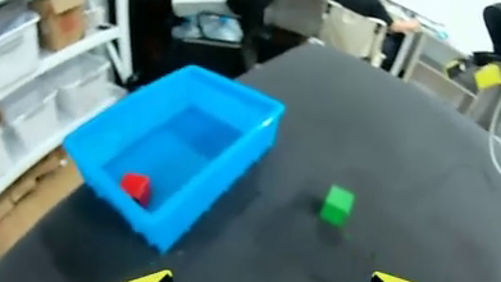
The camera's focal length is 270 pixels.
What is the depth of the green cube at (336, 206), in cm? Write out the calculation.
Physical size ≈ 4.8 cm
Opposite edges: (328, 224), (345, 188)
Size in the image = √((345 − 328)² + (224 − 188)²) = 40 px
Depth = focal length × physical size ÷ size in the image = 270 × 4.8 ÷ 40 = 32.4 cm
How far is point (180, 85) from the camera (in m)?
0.37
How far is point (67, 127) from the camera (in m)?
1.09
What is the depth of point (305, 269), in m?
0.27
